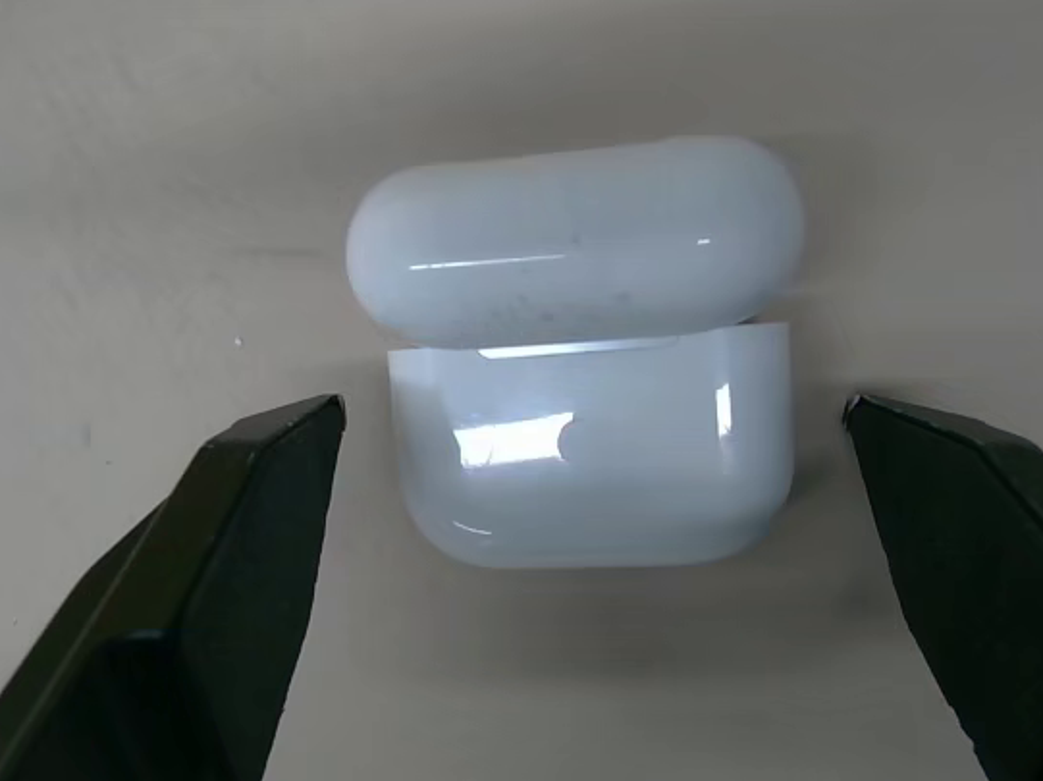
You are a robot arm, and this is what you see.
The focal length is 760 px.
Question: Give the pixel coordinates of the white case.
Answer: (585, 353)

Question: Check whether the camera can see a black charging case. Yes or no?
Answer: no

